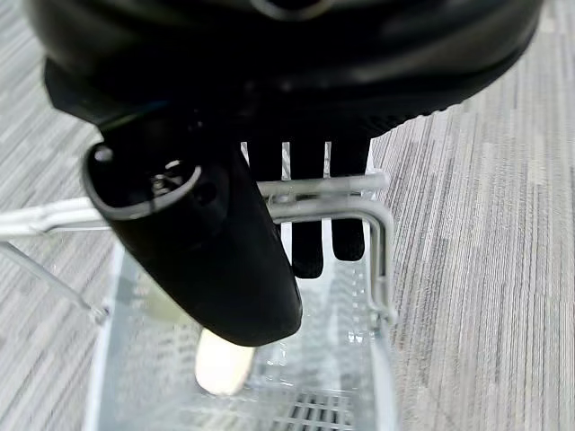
**Question:** Is point (x=267, y=327) at a shallower depth than point (x=75, y=189)?
**Answer:** yes

**Question:** Taking 90 millimetres as the threshold, is point (x=461, y=62) beyond it from the camera?
**Answer:** no

**Question:** Tell me the distance between the camera and point (x=470, y=170). I need it in mm.
**Answer:** 718

